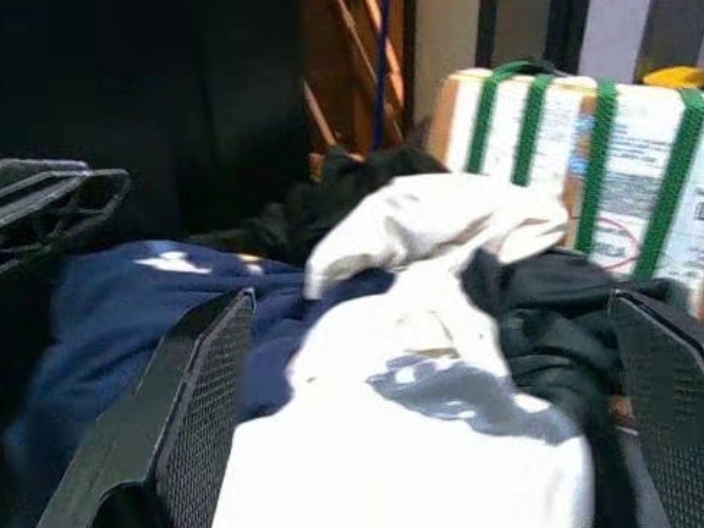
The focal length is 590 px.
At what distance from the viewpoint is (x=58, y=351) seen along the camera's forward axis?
0.341m

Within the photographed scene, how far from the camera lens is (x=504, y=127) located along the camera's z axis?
1.572 feet

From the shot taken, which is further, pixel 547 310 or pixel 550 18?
pixel 550 18

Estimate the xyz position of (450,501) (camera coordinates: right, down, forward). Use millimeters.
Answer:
(41, 97, 244)

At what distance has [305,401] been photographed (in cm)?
29.6

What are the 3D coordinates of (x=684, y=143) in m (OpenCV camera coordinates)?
(0.241, -0.087, 0.409)

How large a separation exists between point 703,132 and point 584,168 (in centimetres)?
8.5

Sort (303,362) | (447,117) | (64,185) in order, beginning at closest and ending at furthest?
(64,185) < (303,362) < (447,117)

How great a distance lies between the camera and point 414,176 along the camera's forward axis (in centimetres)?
46.4

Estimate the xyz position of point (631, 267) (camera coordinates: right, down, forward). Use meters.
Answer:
(0.213, 0.003, 0.438)

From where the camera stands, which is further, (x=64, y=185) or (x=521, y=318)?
(x=521, y=318)

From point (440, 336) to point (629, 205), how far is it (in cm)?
20.2

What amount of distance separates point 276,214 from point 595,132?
269 millimetres

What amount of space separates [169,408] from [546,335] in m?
0.282

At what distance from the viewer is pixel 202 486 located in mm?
86

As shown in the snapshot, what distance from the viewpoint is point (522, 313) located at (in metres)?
0.351

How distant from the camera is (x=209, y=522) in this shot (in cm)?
8.7

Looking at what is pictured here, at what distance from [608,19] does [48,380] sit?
3.171 ft

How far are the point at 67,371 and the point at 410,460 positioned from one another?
0.198 metres

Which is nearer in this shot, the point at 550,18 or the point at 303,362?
the point at 303,362

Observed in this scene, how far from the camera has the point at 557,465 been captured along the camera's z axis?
0.252m

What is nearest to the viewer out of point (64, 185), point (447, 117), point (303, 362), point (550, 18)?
point (64, 185)

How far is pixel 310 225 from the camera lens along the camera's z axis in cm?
48.2
